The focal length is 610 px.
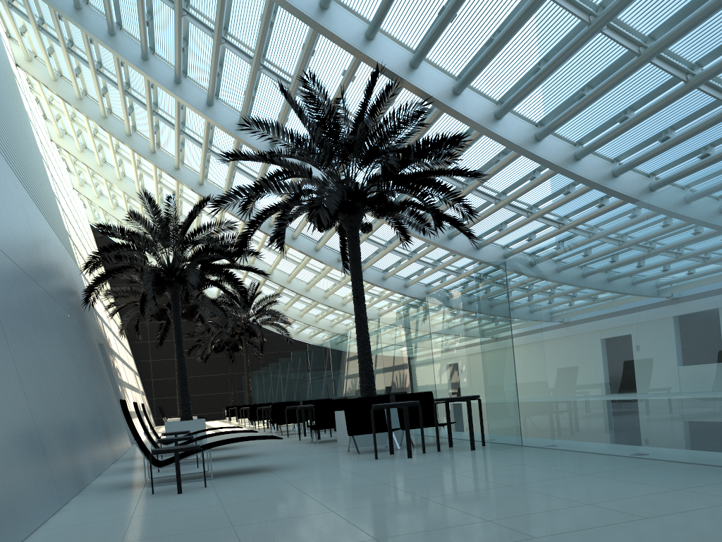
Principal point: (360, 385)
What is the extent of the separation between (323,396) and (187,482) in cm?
1168

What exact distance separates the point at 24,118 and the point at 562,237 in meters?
16.4

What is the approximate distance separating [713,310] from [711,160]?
25.8 ft

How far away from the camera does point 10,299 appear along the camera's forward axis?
24.9 feet

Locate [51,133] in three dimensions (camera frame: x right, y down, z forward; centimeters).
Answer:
(-1334, -1085, 2652)

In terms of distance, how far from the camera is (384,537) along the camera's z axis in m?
4.04

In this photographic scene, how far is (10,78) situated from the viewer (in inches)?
680

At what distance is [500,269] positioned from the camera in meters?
8.77

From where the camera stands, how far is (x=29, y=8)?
17.3 meters

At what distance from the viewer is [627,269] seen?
21.3ft

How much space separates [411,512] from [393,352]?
8.87 metres

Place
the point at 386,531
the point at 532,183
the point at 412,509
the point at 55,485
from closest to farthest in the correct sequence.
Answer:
the point at 386,531 < the point at 412,509 < the point at 55,485 < the point at 532,183

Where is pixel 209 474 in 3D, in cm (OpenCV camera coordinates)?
(-215, 126, 870)

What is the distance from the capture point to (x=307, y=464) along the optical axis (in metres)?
8.83

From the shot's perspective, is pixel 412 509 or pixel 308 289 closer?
pixel 412 509

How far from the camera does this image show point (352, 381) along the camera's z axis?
16.7m

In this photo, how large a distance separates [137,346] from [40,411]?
33.8m

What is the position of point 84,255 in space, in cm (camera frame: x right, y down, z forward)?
(-1093, -516, 2434)

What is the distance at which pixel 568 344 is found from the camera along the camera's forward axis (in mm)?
7549

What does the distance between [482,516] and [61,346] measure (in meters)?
8.68

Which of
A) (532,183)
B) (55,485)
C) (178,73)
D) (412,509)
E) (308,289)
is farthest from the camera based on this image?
(308,289)

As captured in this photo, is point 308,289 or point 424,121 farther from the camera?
point 308,289

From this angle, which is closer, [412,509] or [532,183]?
[412,509]
